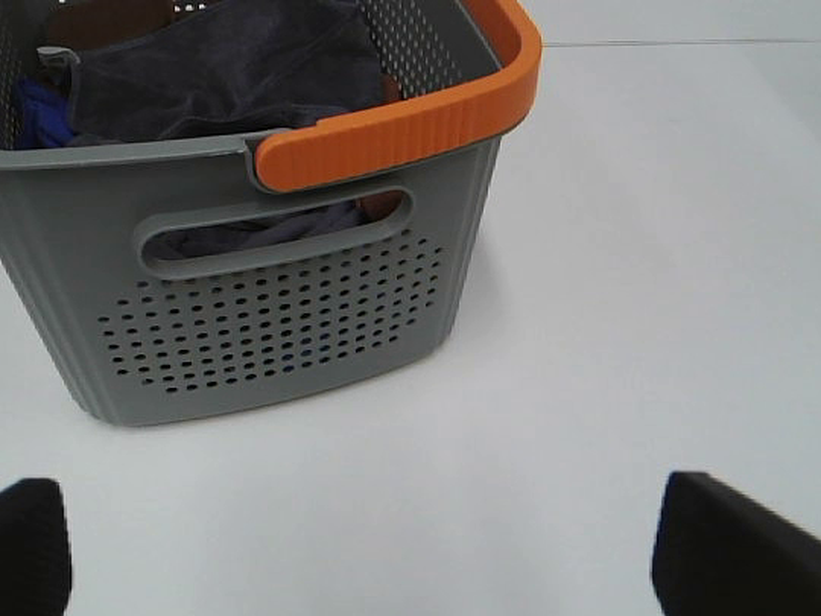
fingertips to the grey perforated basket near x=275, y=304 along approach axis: 23.9 centimeters
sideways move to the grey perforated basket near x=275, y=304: 3.8 centimeters left
